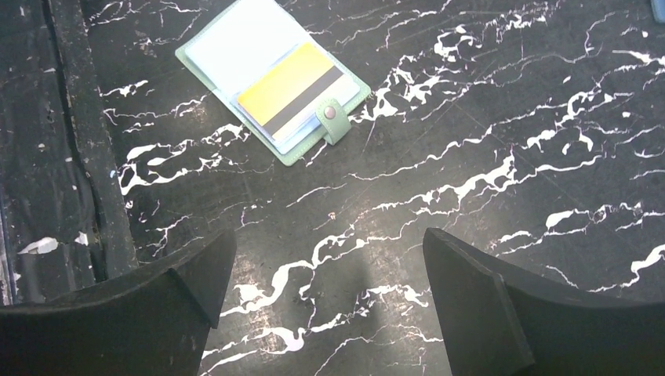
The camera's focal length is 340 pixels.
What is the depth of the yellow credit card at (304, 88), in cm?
30.7
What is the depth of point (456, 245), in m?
0.12
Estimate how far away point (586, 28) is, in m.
0.33
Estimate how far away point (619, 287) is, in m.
0.27
